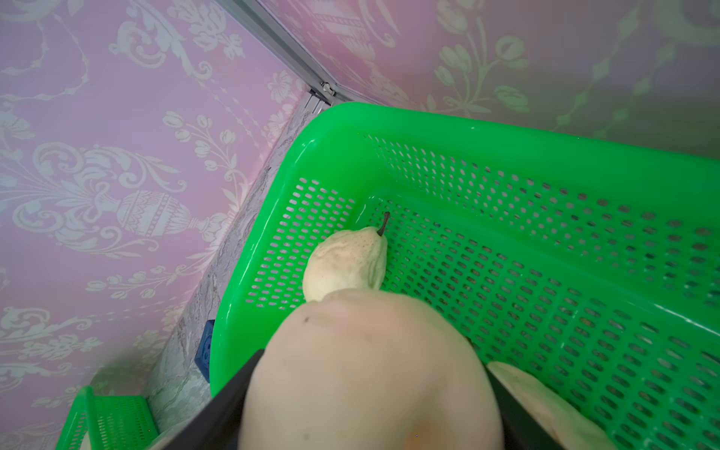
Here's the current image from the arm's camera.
the green basket at (545, 164) to the spot at (341, 251) dist (cm): 14
spatial distance the spot at (561, 320) to the spot at (604, 58) (cm): 14
further back: the spot at (561, 320) or the green basket at (545, 164): spot at (561, 320)
Euclidean the spot at (172, 349)–the spot at (66, 422) (cm): 21
more distant: the spot at (186, 310) or the spot at (341, 251): spot at (186, 310)
